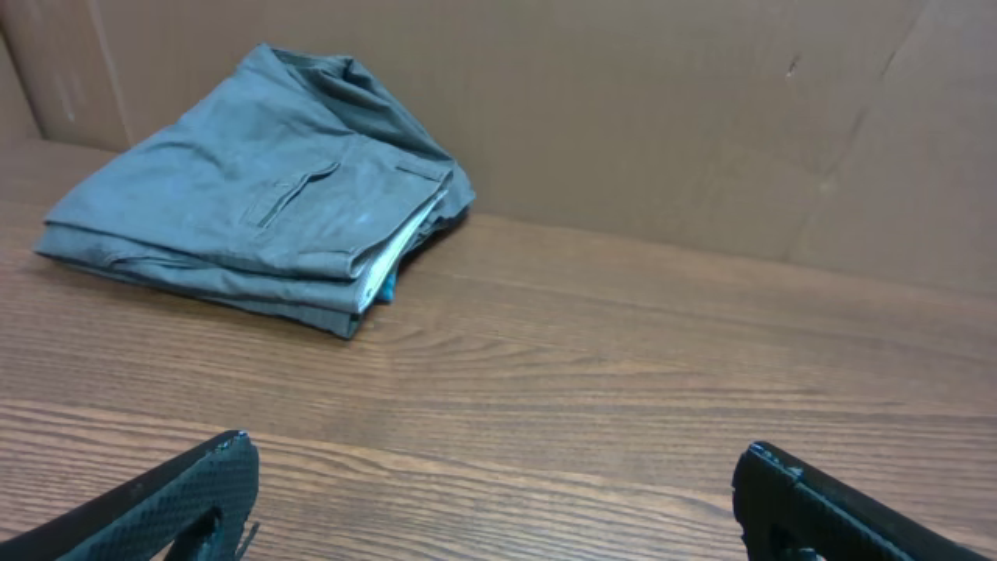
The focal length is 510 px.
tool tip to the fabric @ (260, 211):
37.1 cm
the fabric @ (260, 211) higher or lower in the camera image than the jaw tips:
higher
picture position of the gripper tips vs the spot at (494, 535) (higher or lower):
higher
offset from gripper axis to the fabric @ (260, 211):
left 19.1 cm, down 5.4 cm
